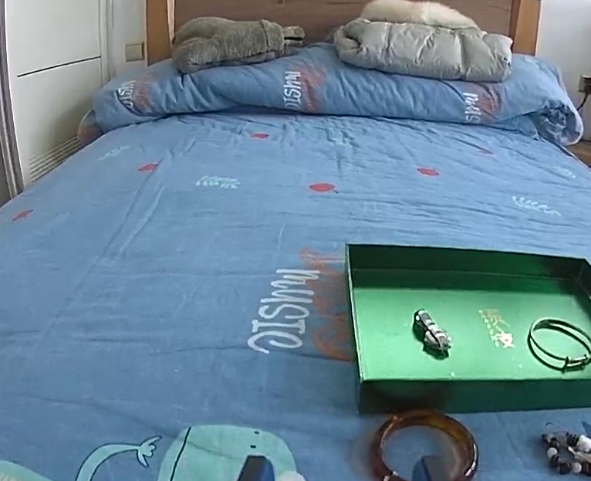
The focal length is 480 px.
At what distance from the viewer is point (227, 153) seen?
1015 millimetres

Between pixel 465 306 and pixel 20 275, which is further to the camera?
pixel 20 275

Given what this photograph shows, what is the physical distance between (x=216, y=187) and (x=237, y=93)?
70.5cm

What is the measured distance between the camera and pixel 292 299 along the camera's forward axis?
0.475 m

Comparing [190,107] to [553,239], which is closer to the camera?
[553,239]

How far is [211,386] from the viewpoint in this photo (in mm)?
366

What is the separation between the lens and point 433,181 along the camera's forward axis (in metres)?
0.863

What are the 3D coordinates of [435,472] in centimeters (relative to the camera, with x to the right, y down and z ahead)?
(3.2, 5.3, 9.6)

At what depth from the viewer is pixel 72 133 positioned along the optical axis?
168.0cm

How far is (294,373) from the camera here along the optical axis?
0.376 metres

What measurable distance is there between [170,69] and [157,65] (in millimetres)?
106

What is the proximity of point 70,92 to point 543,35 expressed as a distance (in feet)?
6.235

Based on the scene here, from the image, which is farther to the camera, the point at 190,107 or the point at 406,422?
the point at 190,107

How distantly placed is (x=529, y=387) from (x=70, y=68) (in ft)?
6.072

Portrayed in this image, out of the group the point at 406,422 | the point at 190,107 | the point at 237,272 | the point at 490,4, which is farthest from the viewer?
the point at 490,4

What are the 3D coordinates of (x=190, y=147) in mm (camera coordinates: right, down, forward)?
(-248, -226, 1092)

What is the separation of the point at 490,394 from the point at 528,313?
167 millimetres

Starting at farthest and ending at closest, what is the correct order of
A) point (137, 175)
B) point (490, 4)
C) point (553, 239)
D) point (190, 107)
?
1. point (490, 4)
2. point (190, 107)
3. point (137, 175)
4. point (553, 239)

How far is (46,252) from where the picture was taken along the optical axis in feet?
2.034

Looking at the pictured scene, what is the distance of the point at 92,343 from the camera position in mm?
423

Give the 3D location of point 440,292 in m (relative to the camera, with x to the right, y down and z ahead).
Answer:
(0.153, 0.052, 0.483)

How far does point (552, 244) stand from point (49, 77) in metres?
1.643

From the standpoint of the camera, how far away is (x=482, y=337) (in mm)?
412
